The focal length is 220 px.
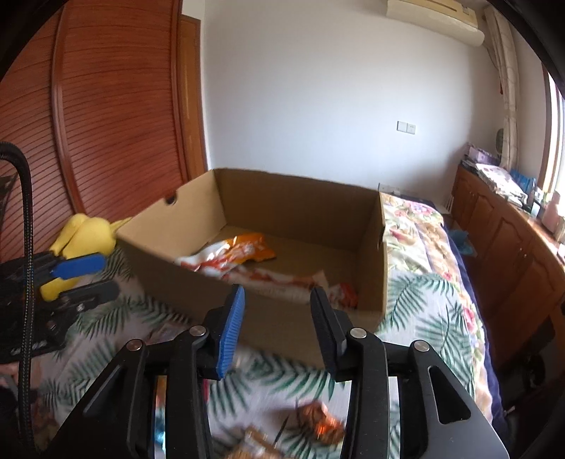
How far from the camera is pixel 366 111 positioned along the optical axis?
1496 mm

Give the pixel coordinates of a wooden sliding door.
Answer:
(105, 106)

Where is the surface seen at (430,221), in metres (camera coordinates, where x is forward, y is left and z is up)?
(0.938, -0.812, 0.064)

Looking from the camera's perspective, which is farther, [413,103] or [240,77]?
[240,77]

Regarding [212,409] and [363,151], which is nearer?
[212,409]

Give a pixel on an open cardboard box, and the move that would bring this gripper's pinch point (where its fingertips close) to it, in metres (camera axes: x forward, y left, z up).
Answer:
(176, 288), offset (0.084, 0.109, -0.023)

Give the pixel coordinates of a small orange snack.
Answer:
(321, 422)

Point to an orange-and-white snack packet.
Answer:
[233,252]

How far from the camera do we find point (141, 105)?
752mm

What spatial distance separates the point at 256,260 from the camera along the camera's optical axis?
35.8 cm

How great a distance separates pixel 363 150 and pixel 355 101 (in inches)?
17.68

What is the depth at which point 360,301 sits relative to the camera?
0.24m

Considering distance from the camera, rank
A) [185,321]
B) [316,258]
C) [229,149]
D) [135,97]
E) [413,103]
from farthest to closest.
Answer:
[229,149] → [413,103] → [135,97] → [316,258] → [185,321]

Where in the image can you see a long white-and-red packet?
[283, 279]

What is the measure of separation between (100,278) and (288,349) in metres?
0.37

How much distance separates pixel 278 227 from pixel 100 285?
1.053 ft

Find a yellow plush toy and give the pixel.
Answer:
[84, 237]

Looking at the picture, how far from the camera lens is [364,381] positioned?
5.0 centimetres

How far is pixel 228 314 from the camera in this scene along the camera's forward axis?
0.284 feet

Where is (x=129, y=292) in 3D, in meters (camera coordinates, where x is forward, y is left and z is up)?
(0.291, 0.243, -0.097)

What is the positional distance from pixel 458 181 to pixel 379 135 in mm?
854

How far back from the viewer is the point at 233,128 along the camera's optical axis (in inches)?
76.77

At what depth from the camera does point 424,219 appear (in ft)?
3.15
